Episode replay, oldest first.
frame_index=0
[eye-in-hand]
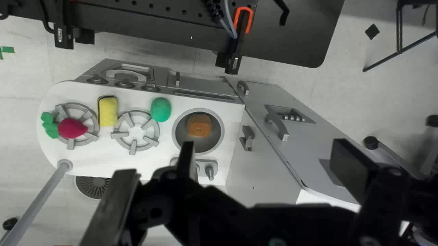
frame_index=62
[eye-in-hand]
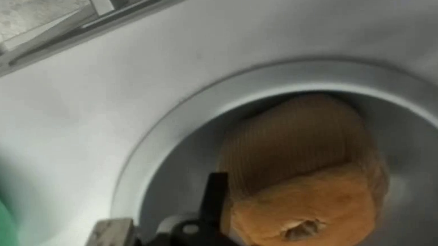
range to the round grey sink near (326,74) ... 13 cm
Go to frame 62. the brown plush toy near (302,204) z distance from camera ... 14 cm
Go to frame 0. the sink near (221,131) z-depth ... 77 cm
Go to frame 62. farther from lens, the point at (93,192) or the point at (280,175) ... the point at (93,192)
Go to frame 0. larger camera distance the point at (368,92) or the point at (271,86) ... the point at (368,92)
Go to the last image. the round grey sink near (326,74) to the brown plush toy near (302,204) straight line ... 4 cm
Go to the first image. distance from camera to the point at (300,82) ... 125 cm
